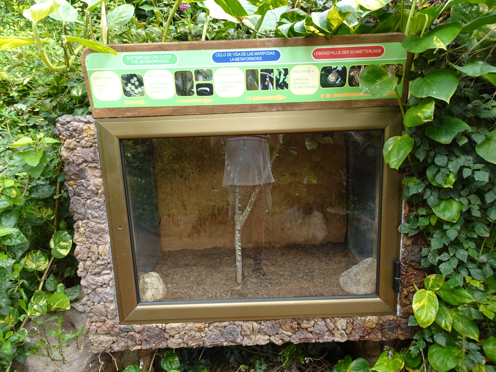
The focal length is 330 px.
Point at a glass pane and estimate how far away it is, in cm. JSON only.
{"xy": [255, 215], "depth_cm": 108.3}
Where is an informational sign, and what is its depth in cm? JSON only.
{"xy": [238, 74], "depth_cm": 94.9}
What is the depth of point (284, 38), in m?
0.928
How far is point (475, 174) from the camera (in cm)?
88.6
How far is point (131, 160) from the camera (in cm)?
101.3
